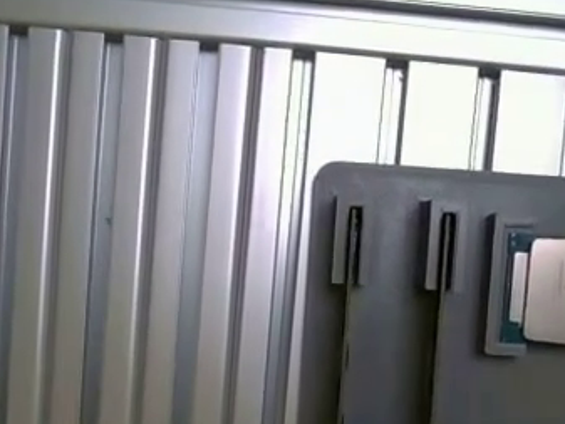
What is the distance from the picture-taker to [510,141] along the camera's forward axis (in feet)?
0.930

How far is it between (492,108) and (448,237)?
6.8cm

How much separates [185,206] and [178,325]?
5.1cm

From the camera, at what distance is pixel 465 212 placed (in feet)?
0.818

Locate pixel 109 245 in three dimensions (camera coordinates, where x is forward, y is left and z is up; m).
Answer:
(0.288, 0.074, -0.015)

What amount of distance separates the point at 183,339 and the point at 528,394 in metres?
0.150

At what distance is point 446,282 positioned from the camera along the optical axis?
255 millimetres

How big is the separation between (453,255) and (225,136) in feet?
0.357

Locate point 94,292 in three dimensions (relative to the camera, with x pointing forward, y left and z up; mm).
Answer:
(287, 81, -35)

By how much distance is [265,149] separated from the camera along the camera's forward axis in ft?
0.943

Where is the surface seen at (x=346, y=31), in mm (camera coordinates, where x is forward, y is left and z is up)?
(289, -27, 76)

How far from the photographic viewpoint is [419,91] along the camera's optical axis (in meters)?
0.286

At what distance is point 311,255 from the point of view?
278 mm

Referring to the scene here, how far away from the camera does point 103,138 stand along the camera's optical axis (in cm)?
29.2

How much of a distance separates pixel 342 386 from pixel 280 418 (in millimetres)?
41

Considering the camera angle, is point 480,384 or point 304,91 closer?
point 480,384

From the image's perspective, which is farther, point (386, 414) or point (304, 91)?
point (304, 91)

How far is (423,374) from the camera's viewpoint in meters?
0.270

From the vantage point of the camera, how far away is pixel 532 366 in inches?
10.57

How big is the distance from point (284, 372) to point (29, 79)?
0.165 meters
